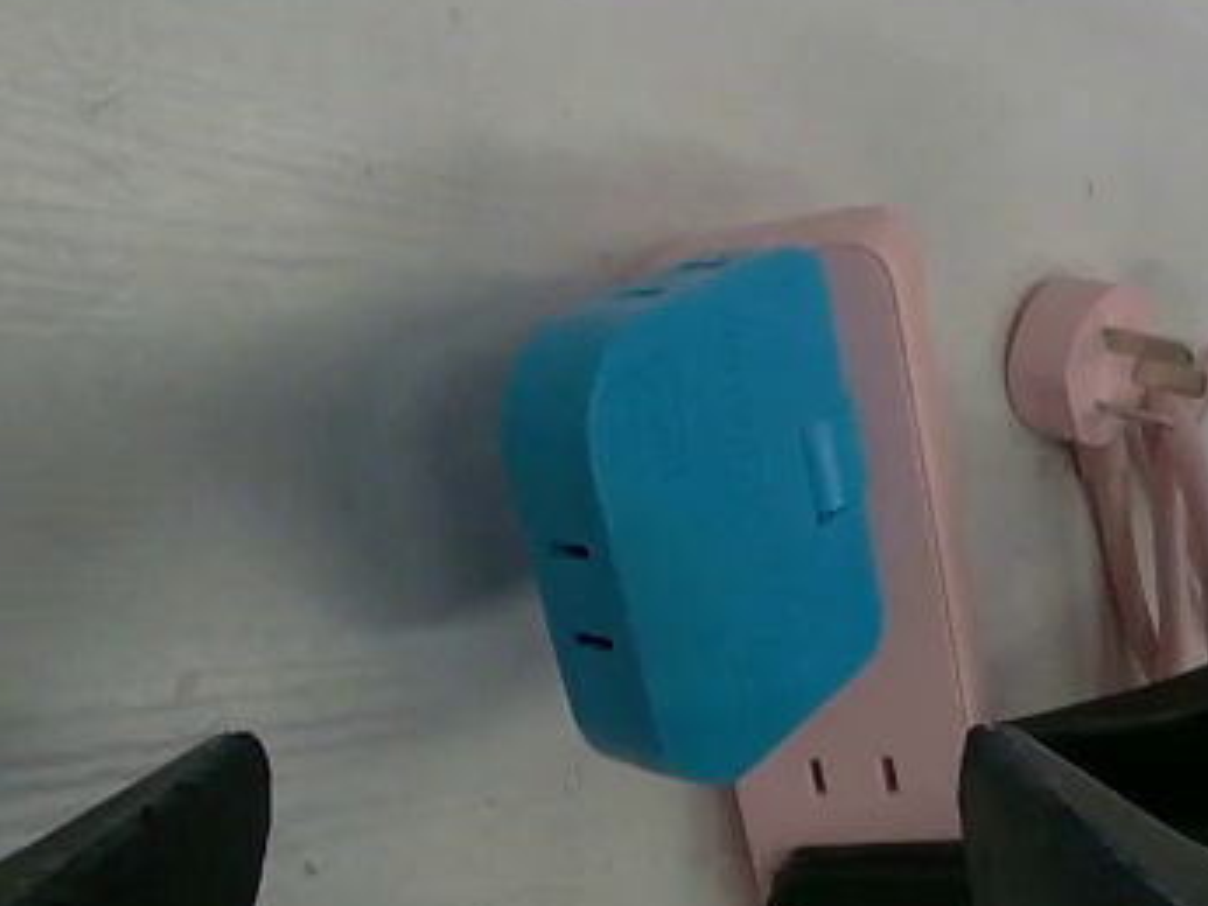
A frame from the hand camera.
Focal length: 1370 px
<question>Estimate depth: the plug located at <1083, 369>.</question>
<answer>295 millimeters</answer>
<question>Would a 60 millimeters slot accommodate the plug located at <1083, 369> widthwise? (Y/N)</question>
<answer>Y</answer>
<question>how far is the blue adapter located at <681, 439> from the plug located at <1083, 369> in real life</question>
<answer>155 millimeters</answer>
